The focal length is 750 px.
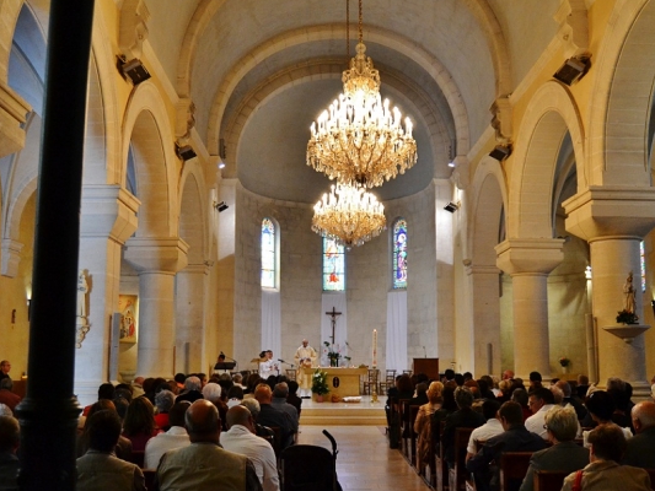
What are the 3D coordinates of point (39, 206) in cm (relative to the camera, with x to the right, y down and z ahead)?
(-91, -12, 235)

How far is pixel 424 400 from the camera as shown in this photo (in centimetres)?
1128

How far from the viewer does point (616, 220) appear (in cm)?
1008

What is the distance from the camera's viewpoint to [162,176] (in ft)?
44.4

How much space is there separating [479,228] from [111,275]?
998 cm

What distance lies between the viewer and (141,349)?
45.1 feet

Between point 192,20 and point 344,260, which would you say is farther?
point 344,260

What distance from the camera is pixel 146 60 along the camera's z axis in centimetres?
1215

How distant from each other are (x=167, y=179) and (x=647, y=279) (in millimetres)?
12049

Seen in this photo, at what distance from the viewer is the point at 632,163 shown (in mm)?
10188

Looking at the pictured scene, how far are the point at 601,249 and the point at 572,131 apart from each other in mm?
1872

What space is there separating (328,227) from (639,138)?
289 inches

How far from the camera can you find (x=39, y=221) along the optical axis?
2341mm

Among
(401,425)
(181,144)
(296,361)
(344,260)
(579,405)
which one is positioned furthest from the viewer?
(344,260)

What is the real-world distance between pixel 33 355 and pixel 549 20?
1190cm

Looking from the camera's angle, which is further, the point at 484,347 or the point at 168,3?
the point at 484,347

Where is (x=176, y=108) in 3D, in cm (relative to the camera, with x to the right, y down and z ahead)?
(-291, -263, 1446)

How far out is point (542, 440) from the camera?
581 centimetres

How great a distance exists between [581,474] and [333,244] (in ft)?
71.8

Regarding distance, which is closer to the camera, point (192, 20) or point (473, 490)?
point (473, 490)

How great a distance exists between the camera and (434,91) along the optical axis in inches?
832

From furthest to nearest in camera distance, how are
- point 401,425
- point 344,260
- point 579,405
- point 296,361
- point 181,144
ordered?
point 344,260 → point 296,361 → point 181,144 → point 401,425 → point 579,405

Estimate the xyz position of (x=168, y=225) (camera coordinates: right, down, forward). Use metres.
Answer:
(-2.87, -0.37, 13.56)
